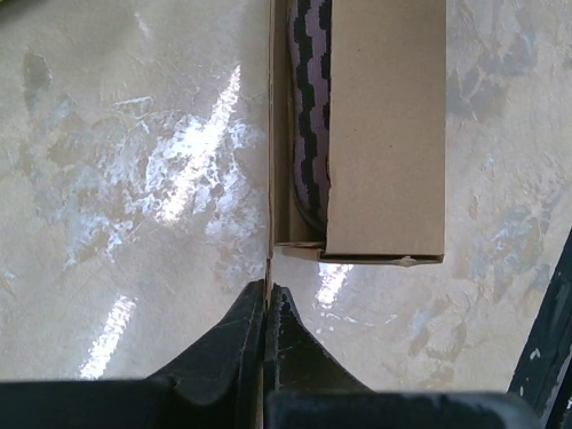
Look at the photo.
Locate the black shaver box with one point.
No black shaver box in view, so I can't say.
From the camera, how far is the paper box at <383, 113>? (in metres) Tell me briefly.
Somewhere near 0.169 m.
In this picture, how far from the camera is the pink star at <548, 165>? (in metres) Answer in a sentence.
I don't see the pink star anywhere in the frame.
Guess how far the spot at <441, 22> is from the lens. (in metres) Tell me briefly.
About 0.176 m from the camera.
